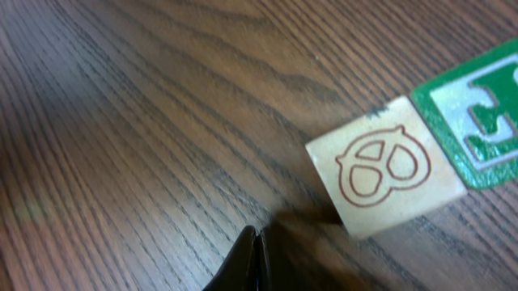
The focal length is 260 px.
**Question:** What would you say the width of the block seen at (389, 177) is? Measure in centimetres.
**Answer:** about 3.0 cm

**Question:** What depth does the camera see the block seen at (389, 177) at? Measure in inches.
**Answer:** about 2.7 in

